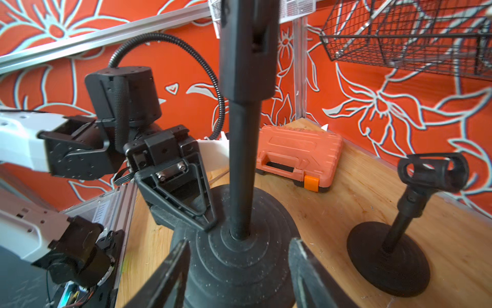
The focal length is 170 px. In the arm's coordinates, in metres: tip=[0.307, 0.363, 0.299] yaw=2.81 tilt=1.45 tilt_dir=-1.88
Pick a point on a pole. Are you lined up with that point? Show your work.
Pole: pixel (243, 160)
Spot straight below the gripper: (252, 281)
Offset right in the picture ≈ 0.008 m (as if seen from straight overhead; perspective puts the point's pixel left of the landing spot)
Offset up in the picture ≈ 0.021 m
Picture right, in the arm's axes = (cos(yaw), sin(yaw)) = (cos(2.81), sin(2.81)) = (-0.946, 0.326)
Picture up, in the arm's axes = (-sin(yaw), cos(yaw)) = (-0.326, -0.946)
Move = offset right · picture right + offset up · picture up = 0.008 · (-0.946, 0.326) + 0.021 · (-0.326, -0.946) = (-0.014, -0.017) m
New position = tip + move = (0.307, 0.363) + (-0.014, -0.017) = (0.293, 0.346) m
Length of the move = √((-0.014)² + (-0.017)²) = 0.022 m
Lined up (within 0.02 m)? 0.022 ≥ 0.02, so no
